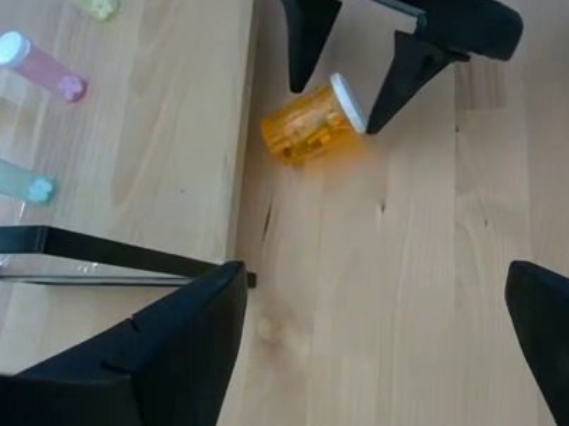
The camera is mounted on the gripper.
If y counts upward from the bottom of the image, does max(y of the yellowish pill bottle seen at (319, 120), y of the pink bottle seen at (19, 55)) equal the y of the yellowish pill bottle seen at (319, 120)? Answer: No
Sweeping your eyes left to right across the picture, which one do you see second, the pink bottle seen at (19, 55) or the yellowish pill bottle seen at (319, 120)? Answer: The yellowish pill bottle
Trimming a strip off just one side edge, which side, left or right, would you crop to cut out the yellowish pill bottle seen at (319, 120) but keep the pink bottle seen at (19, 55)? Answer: Right
